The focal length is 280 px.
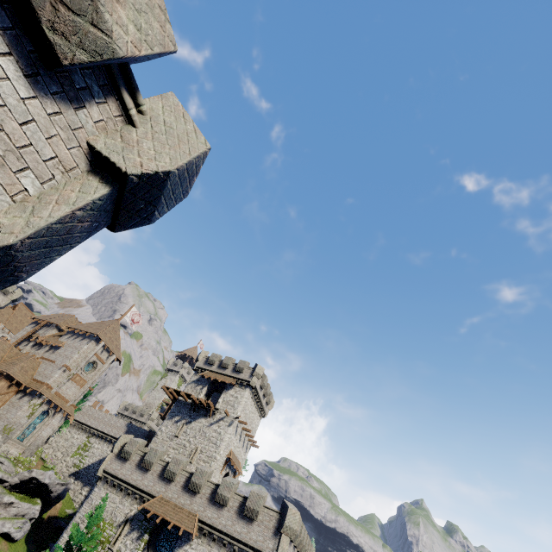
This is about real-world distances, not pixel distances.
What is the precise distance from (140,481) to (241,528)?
11407 millimetres

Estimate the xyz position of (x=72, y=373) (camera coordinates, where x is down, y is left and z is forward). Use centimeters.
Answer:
(1323, 2769, 3762)

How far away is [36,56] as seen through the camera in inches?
116

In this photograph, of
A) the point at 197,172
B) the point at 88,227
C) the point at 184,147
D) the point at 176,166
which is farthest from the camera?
the point at 197,172

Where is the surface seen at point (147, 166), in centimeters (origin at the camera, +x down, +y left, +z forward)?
(-152, 178, 385)

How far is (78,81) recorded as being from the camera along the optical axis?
3355mm

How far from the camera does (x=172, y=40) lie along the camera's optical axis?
397 centimetres

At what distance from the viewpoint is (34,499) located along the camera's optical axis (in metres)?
30.8

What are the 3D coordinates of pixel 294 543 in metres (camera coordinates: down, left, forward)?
(25.20, -1.74, 25.97)

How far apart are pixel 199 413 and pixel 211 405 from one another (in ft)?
8.14

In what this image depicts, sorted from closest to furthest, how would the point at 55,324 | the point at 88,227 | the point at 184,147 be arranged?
the point at 88,227 → the point at 184,147 → the point at 55,324

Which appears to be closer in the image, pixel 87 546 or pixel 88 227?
pixel 88 227

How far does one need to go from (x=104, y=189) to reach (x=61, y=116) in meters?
0.87

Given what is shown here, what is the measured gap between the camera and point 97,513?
23.5m

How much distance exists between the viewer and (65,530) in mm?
25953

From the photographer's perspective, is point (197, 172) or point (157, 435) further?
point (157, 435)

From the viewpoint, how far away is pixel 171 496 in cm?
2639

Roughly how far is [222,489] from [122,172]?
30862 mm

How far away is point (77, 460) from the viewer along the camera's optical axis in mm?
43594

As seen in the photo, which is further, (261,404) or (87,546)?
(261,404)

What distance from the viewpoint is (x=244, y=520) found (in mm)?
24188

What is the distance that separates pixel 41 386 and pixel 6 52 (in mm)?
45085

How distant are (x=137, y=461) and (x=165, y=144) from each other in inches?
1401
